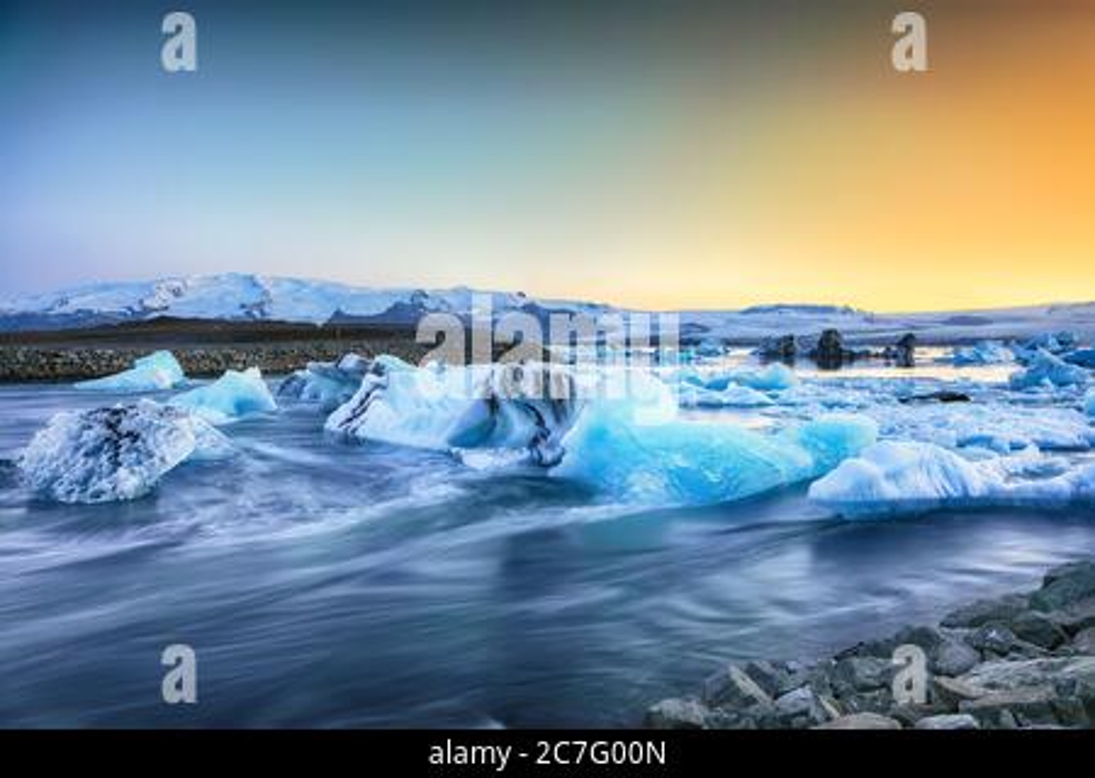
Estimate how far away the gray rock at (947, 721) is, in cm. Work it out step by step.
Edge pixels: (914, 724), (978, 721)
Actual span ~ 16.0 cm
Apparent span = sqrt((978 - 914)**2 + (724 - 721)**2) = 64 px
Focal length ~ 920 px
Depth = focal length * actual span / apparent span = 920 * 16.0 / 64 = 230.0 cm
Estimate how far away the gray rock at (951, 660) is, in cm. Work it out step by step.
Edge pixels: (928, 658), (979, 658)
Actual span ~ 16.0 cm
Apparent span = 979 - 928 = 51 px
Depth = focal length * actual span / apparent span = 920 * 16.0 / 51 = 288.6 cm
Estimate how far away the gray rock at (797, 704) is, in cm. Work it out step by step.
Edge pixels: (773, 709), (825, 709)
Actual span ~ 13.7 cm
Apparent span = 825 - 773 = 52 px
Depth = focal length * actual span / apparent span = 920 * 13.7 / 52 = 242.4 cm
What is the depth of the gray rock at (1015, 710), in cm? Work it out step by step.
Edge pixels: (961, 711), (1053, 705)
Actual span ~ 23.6 cm
Apparent span = sqrt((1053 - 961)**2 + (711 - 705)**2) = 92 px
Depth = focal length * actual span / apparent span = 920 * 23.6 / 92 = 236.0 cm
